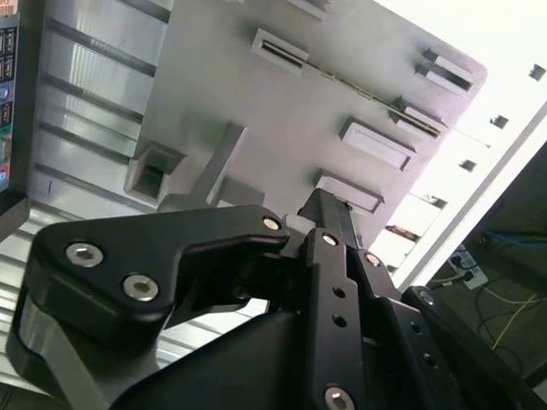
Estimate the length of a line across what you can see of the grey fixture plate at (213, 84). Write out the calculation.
Actual span ≈ 21.5 cm
Edges: (164, 44), (435, 150)
Span in the image = sqrt((435 - 164)^2 + (150 - 44)^2) = 291 px
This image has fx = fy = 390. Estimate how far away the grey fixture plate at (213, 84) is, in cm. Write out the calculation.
Depth = focal length * actual span / span in the image = 390 * 21.5 / 291 = 28.8 cm
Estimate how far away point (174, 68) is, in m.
0.280
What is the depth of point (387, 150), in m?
0.297
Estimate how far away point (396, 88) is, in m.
0.281
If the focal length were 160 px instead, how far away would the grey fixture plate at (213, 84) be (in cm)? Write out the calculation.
Depth = focal length * actual span / span in the image = 160 * 21.5 / 291 = 11.8 cm
